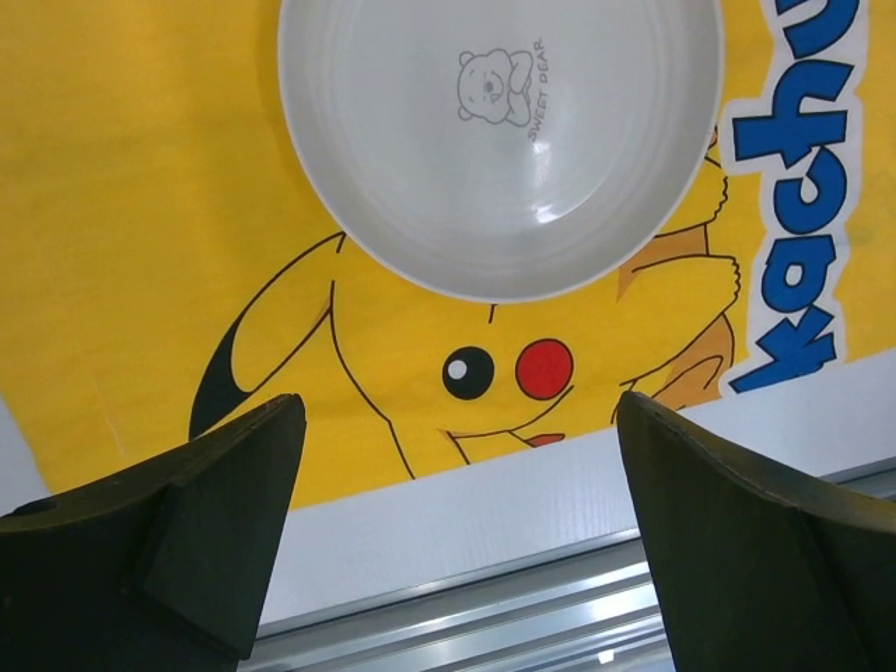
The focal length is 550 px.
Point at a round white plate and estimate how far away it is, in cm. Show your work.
Position in the image: (499, 146)
Endpoints: (298, 151), (704, 151)
Apparent span = 704 - 298 = 406 px
Real span ~ 18.9 cm
Distance = focal length * real span / apparent span = 550 * 18.9 / 406 = 25.6 cm
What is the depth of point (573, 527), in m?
0.35
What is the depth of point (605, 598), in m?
0.37
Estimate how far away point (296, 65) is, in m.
0.23
